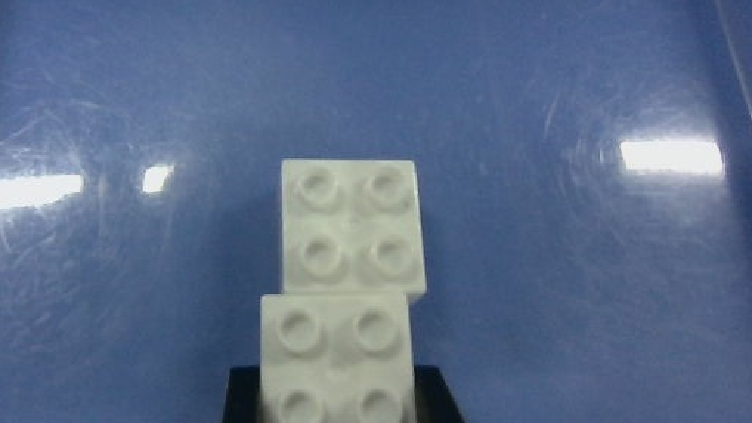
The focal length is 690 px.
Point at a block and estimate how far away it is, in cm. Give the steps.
Pixel: (337, 385)
Opposite edges: (260, 374), (412, 372)
Apparent size = √((412 − 260)² + (374 − 372)²) = 152 px
Physical size ≈ 3.2 cm
Distance = focal length × physical size / apparent size = 690 × 3.2 / 152 = 14.5 cm
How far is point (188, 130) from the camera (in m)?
0.185
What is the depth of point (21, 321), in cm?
16.3
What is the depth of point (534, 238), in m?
0.179
